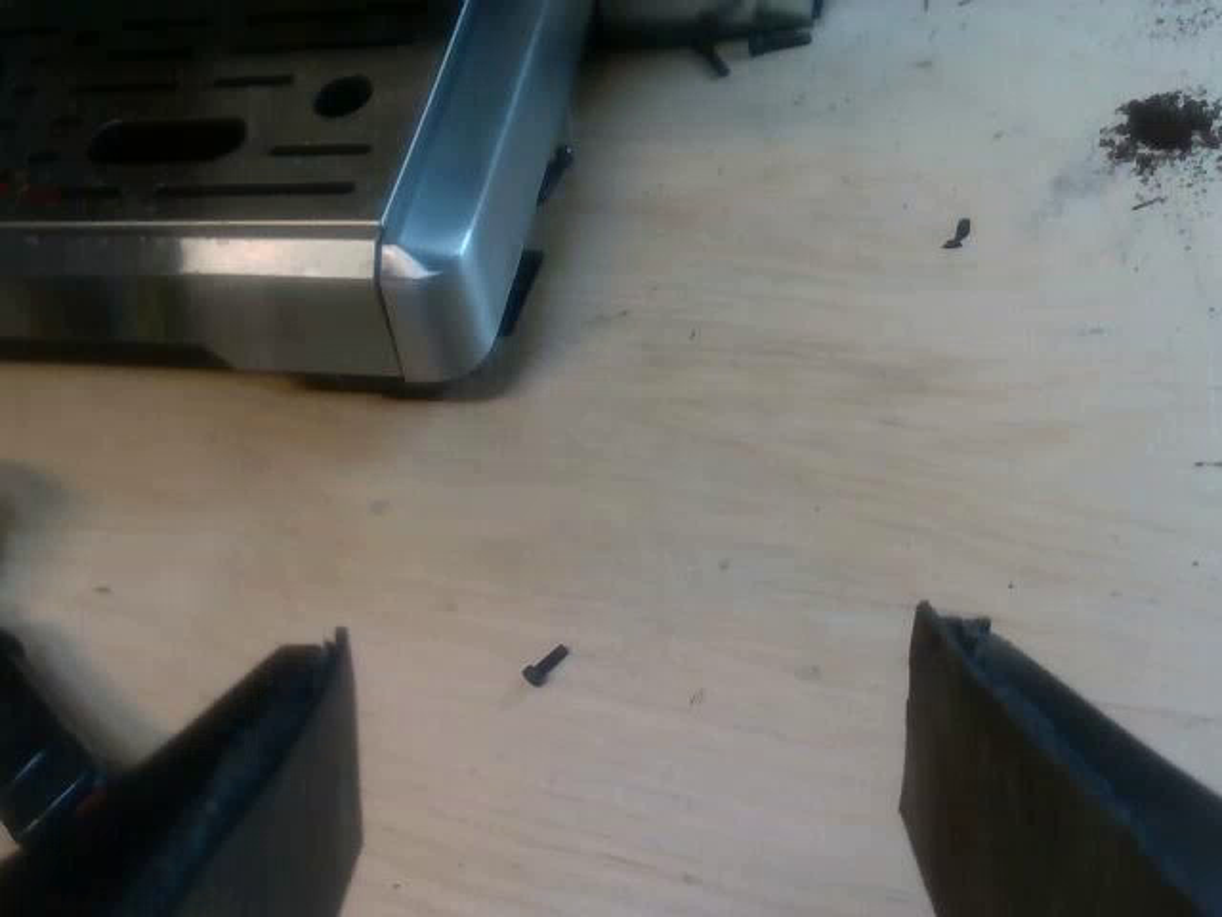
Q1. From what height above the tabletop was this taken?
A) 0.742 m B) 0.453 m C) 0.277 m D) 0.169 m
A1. C)

